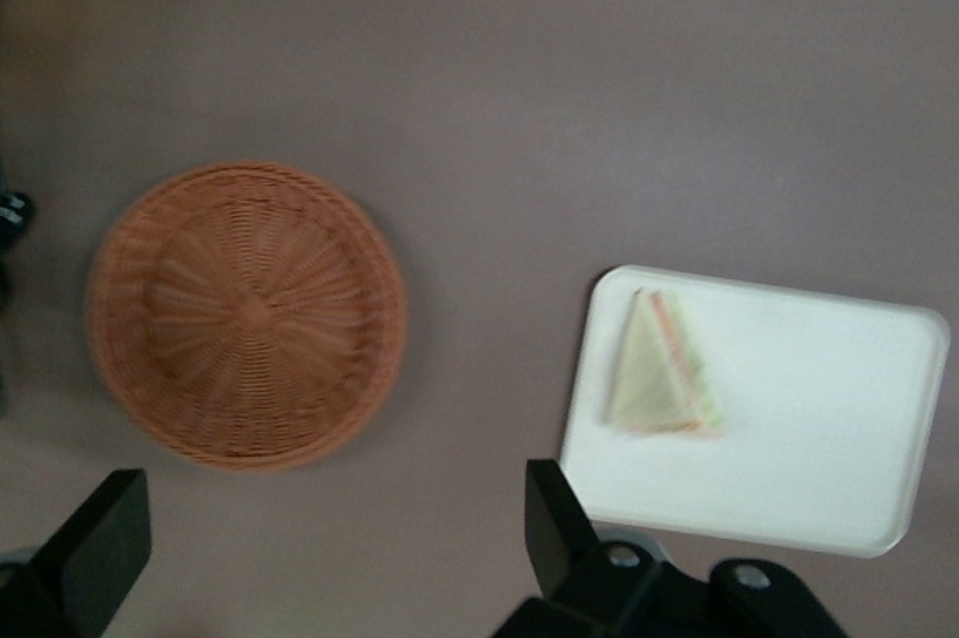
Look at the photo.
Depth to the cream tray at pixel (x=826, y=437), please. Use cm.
67.4
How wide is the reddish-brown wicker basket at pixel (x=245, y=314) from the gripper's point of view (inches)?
11.7
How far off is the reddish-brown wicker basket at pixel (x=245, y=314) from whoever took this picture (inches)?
25.4
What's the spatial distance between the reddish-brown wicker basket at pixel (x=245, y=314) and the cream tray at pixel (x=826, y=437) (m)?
0.618
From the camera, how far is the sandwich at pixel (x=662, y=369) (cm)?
66.4
